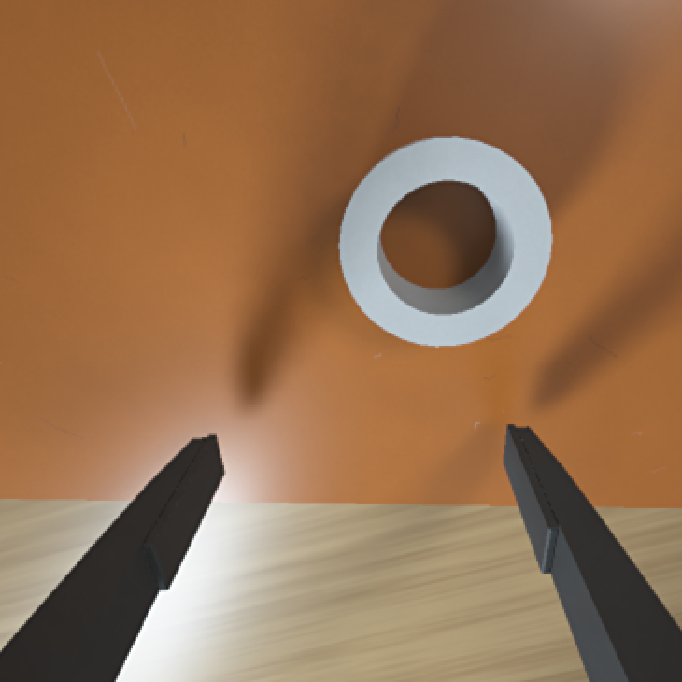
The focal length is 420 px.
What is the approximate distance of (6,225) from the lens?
12.5cm

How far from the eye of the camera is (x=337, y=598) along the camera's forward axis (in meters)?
0.183

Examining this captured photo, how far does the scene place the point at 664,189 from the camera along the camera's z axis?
0.312 feet

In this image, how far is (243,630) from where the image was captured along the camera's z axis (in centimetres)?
19.8

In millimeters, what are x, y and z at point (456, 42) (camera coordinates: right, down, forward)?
(27, -70, 89)

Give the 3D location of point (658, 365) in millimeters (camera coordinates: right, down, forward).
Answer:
(101, 7, 118)

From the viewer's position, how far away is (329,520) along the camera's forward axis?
0.536 ft

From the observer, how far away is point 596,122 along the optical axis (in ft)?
0.298

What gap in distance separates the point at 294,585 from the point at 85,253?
0.473 feet

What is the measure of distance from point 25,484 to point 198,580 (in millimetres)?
71

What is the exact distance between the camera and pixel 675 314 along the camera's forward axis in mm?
110

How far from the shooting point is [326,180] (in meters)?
0.107

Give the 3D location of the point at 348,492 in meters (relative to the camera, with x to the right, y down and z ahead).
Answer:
(0.005, 0.053, 0.156)

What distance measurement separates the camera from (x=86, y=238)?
0.407 ft
